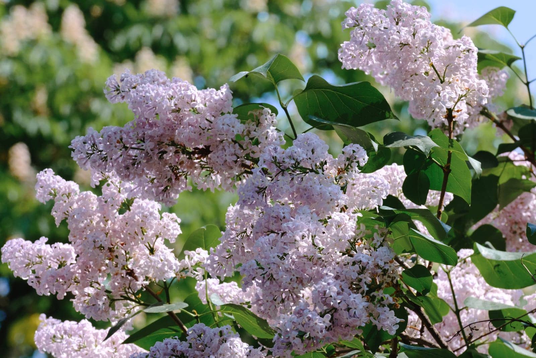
Measured along its longest side, the green leaf at (x=342, y=103) is about 7.2cm.
The photo places the green leaf at (x=342, y=103) at a depth of 64.4cm.
The z-distance from the camera to the brown stem at (x=447, y=163) is 64.7cm.
